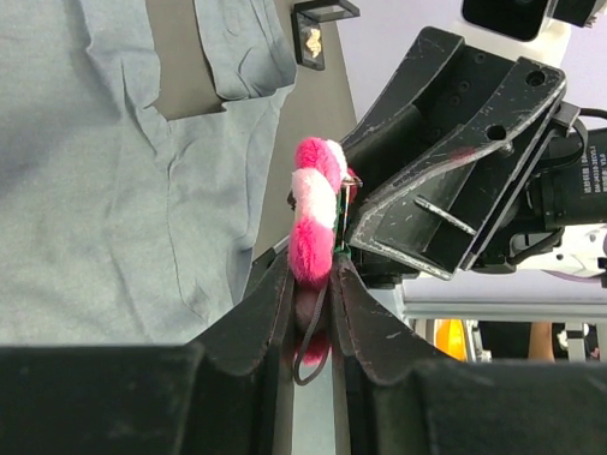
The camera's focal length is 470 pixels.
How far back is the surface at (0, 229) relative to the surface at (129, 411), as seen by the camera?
Depth difference is 9.5 inches.

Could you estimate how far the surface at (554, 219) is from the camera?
I'd estimate 10.6 inches.

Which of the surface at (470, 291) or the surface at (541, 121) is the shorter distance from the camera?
That would be the surface at (541, 121).

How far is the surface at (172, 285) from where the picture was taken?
I'd say 16.0 inches.

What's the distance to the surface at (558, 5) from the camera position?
It's roughly 8.1 inches from the lens.

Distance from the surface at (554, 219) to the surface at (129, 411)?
About 11.2 inches, straight-line.

